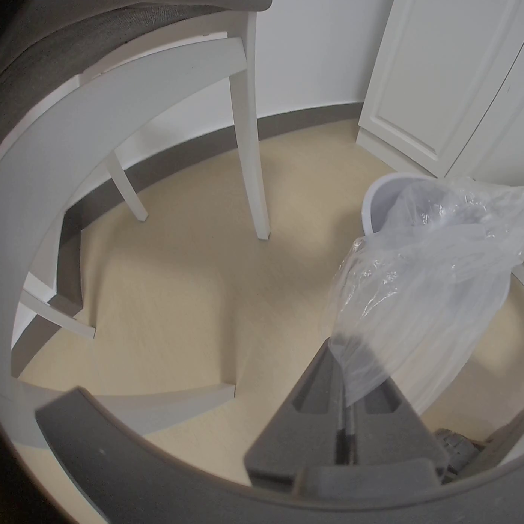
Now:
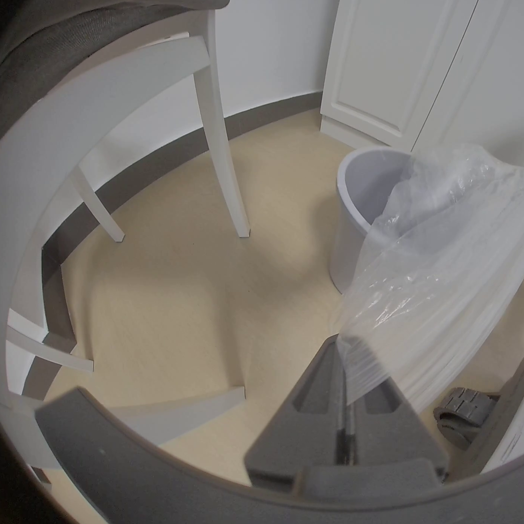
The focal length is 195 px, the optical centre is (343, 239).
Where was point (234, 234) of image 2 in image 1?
[253, 235]
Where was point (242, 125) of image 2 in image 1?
[279, 126]
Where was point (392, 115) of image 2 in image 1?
[430, 136]
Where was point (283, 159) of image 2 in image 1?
[314, 166]
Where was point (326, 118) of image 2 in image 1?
[363, 130]
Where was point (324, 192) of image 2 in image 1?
[349, 206]
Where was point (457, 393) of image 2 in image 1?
[443, 435]
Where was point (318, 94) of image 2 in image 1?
[359, 105]
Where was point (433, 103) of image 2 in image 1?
[473, 131]
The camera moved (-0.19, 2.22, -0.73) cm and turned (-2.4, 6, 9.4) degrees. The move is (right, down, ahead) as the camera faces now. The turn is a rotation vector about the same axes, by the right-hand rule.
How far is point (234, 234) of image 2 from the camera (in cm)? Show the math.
In image 1: (253, 235)
Lens distortion: too large to triangulate
Estimated depth: about 42.9 cm
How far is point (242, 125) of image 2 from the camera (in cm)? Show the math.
In image 1: (279, 126)
Lens distortion: too large to triangulate
Estimated depth: about 65.6 cm
